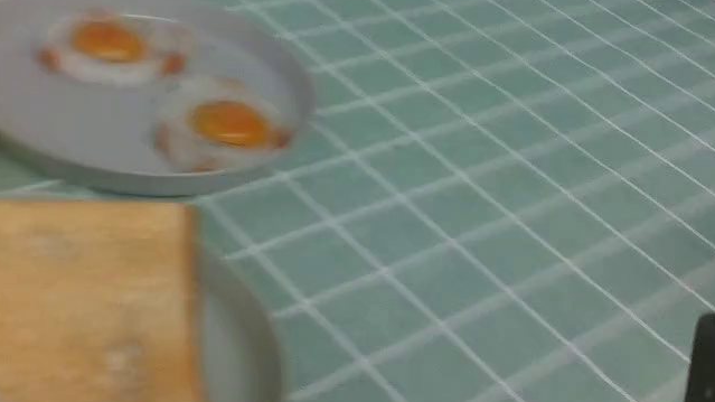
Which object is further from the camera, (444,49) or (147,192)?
(444,49)

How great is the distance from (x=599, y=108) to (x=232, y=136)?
305 mm

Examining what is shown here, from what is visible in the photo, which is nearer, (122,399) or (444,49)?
(122,399)

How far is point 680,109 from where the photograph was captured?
29.81 inches

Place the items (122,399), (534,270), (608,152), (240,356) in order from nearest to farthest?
(122,399) → (240,356) → (534,270) → (608,152)

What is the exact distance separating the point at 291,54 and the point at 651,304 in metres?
0.267

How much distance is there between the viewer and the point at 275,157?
0.558 metres

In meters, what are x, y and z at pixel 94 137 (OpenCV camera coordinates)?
(-0.139, -0.034, 0.536)

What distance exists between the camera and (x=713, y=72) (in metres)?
0.837

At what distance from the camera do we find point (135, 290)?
37.2cm

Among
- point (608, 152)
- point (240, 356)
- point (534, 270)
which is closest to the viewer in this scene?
point (240, 356)

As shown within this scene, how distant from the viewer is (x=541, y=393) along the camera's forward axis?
18.29 inches

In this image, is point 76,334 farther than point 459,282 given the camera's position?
No

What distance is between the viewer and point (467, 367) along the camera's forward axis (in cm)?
46.7

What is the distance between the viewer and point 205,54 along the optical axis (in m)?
0.637

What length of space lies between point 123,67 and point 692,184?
371 mm

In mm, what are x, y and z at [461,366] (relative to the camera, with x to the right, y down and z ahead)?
(47, 75, 466)

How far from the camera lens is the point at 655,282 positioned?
56.0cm

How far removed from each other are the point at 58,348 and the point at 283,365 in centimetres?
10.3

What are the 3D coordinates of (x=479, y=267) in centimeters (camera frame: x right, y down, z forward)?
(6.4, 3.5, 53.3)

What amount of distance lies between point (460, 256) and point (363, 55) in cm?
22.3

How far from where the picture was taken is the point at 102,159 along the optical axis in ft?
1.708

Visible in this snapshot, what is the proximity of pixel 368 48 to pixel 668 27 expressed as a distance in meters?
0.330
